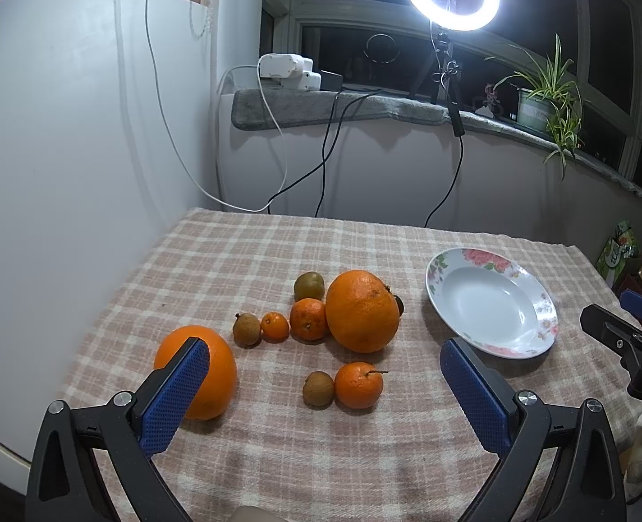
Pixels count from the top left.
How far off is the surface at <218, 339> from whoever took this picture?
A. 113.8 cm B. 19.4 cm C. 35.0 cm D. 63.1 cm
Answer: B.
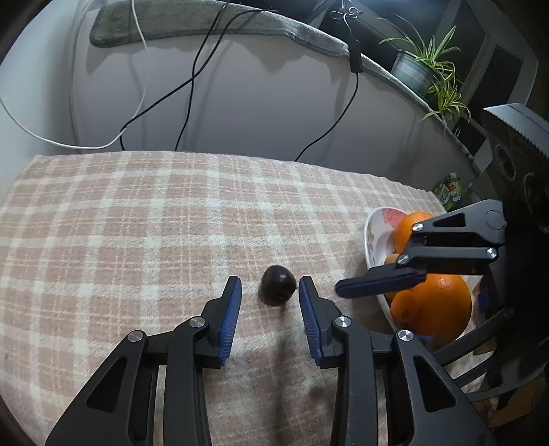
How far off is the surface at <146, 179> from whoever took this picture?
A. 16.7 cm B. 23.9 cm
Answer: A.
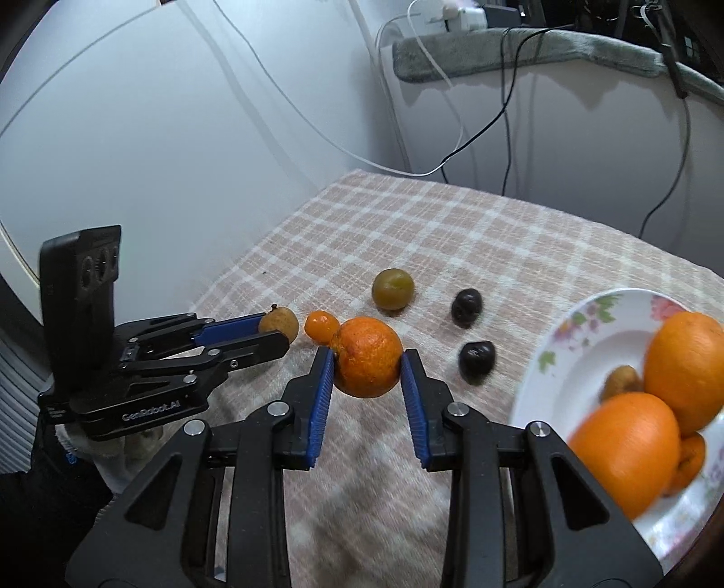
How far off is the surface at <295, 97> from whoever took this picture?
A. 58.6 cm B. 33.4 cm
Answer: B.
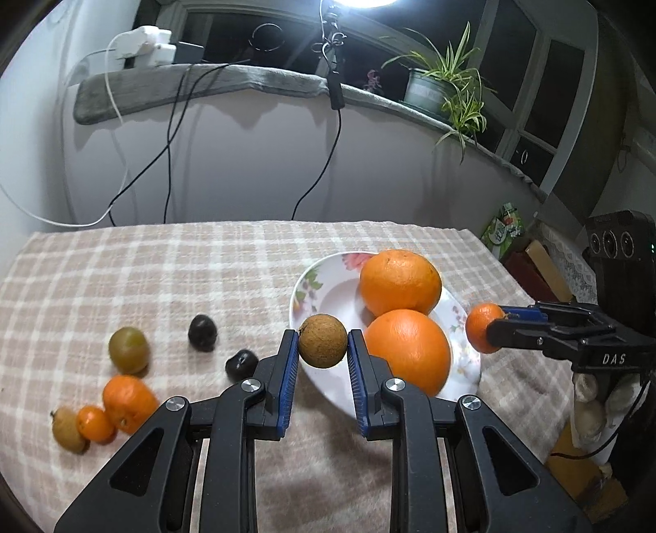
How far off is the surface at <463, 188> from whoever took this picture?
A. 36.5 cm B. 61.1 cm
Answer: B.
